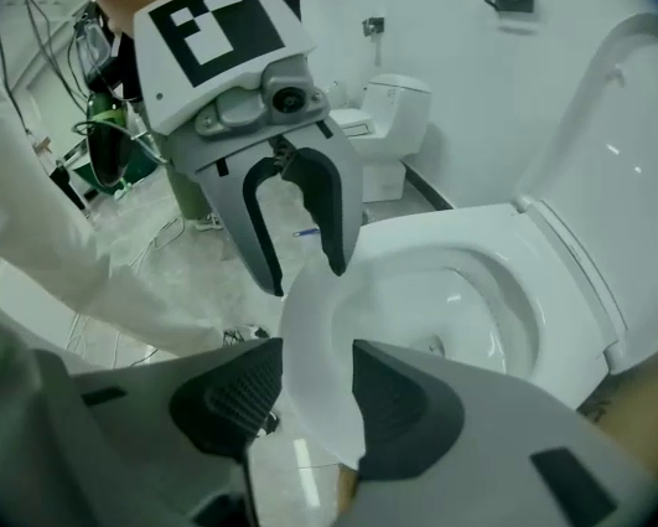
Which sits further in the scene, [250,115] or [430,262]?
[430,262]

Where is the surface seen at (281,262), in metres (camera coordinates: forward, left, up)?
(0.752, 0.194, 0.004)

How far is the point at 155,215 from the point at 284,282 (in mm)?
1149

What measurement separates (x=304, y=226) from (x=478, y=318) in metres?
0.76

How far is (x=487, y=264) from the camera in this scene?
0.28 metres

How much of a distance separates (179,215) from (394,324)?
4.278 ft

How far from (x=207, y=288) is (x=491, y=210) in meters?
0.92

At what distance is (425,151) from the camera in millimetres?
918

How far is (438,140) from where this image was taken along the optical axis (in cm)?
80.0

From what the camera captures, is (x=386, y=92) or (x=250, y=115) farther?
(x=386, y=92)

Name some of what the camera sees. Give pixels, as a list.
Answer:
- lid [642, 163]
- seat [320, 310]

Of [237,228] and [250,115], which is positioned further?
[237,228]

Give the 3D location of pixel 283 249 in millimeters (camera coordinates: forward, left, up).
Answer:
(792, 199, 59)

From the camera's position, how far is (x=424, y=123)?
64.7 centimetres

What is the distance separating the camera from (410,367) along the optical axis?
7.0 cm

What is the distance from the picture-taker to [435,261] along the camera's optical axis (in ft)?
1.02

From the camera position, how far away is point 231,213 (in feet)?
0.34

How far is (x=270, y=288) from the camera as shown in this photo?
4.93 inches
